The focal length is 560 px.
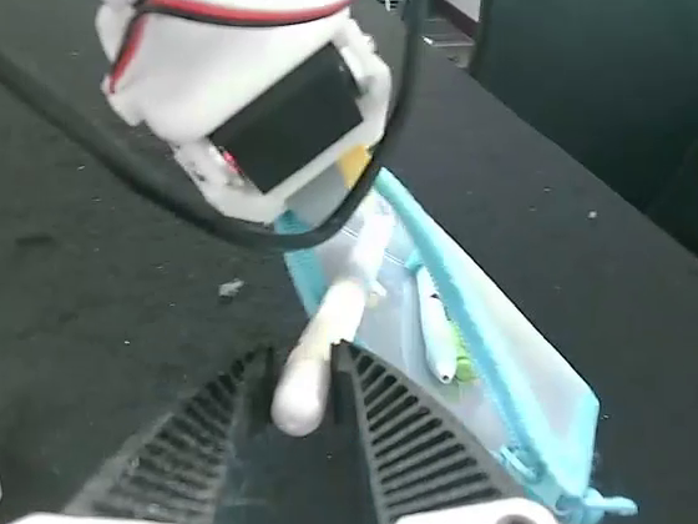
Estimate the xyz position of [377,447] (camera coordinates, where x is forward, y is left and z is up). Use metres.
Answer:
(0.094, -0.005, -0.031)

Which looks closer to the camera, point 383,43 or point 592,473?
point 592,473

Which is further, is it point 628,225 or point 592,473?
point 628,225

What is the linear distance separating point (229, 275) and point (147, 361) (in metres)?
0.066

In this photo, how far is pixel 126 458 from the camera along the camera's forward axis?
0.089 m

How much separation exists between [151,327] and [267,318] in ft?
0.187

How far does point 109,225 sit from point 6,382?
0.329ft

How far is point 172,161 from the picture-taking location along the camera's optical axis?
0.353 meters

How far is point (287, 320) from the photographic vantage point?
29.5cm

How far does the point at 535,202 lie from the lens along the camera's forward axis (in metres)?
0.422

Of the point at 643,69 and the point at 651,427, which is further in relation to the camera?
the point at 643,69

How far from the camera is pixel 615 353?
343 millimetres

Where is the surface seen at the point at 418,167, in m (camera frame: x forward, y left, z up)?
(0.415, -0.051, 0.069)

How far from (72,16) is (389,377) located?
0.439m

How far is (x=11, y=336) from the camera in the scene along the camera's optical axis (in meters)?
0.251

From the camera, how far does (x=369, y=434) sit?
0.319 feet

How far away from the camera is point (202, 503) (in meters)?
0.082
